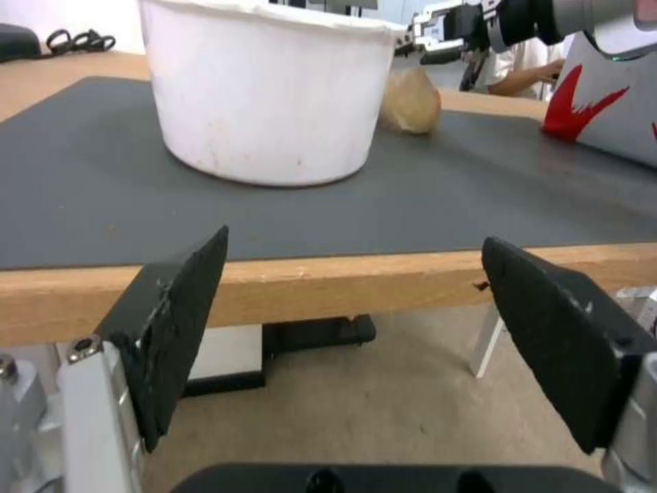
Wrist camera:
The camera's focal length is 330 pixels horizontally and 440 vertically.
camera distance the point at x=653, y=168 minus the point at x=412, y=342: -0.87 m
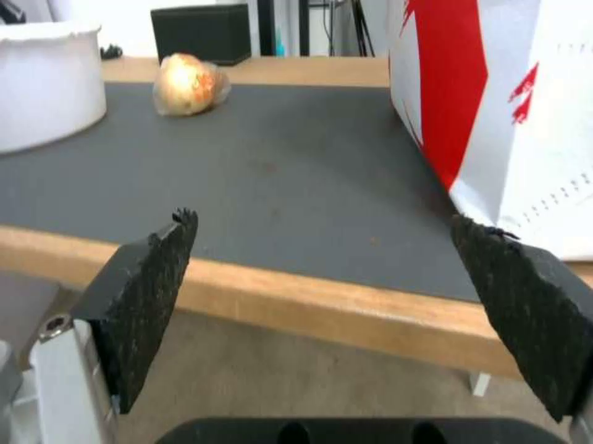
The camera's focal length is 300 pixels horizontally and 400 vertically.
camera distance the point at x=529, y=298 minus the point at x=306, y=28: -1.37 m
